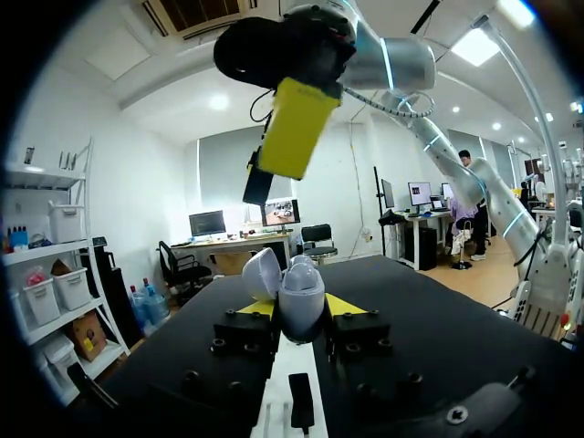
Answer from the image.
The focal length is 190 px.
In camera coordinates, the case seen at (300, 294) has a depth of 0.3 feet.
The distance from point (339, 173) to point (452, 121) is 9.2 feet.
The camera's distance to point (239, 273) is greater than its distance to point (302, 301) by 4.8 feet.
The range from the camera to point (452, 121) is 8.5 feet.
